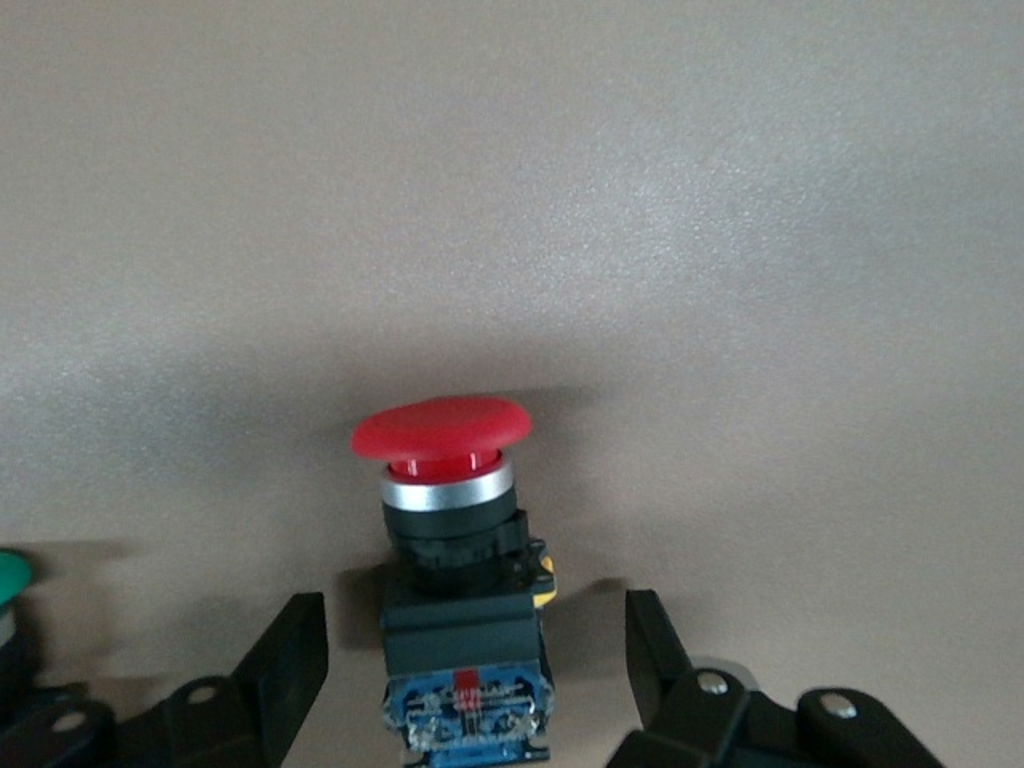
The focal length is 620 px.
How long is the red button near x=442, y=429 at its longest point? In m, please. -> Around 0.036 m
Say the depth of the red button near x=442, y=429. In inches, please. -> Around 5.1 in
